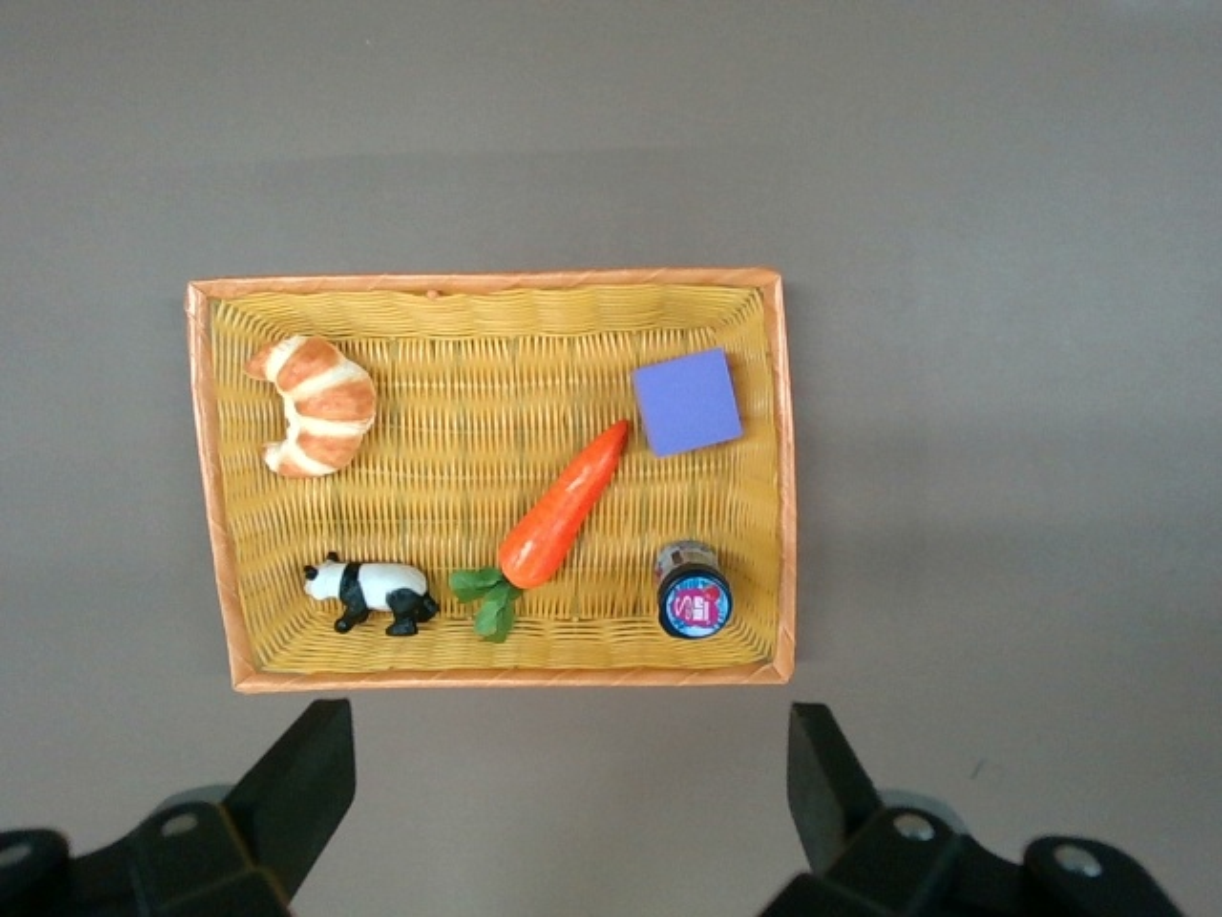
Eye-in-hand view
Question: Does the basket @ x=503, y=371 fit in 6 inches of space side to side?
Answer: no

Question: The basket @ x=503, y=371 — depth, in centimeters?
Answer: 55 centimeters

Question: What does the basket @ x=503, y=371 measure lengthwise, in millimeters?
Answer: 395 millimeters

